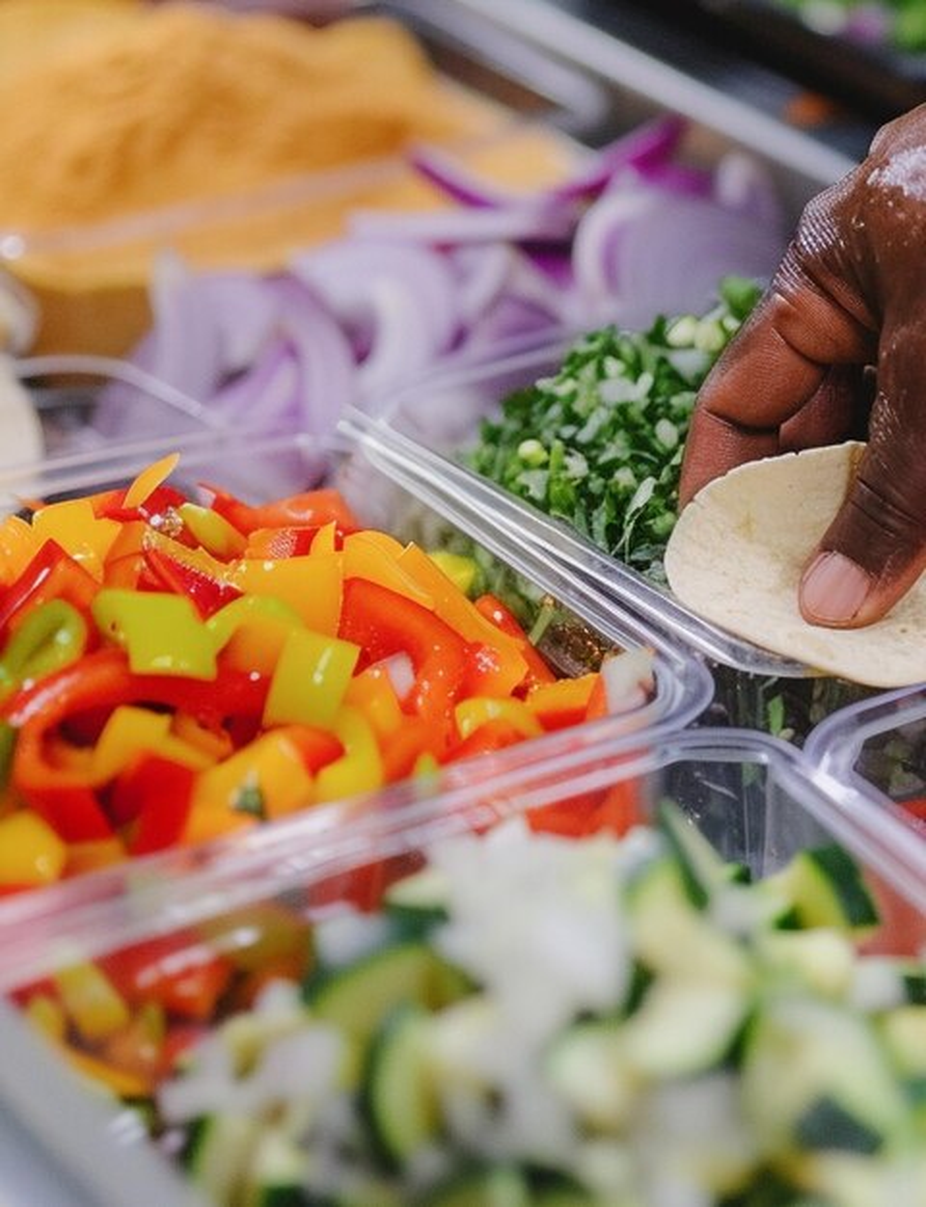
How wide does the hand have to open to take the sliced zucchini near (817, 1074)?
33 millimetres.
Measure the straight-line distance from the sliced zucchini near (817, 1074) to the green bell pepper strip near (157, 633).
183 millimetres.
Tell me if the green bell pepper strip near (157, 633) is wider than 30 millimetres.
No.
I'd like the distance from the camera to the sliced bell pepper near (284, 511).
657 millimetres.
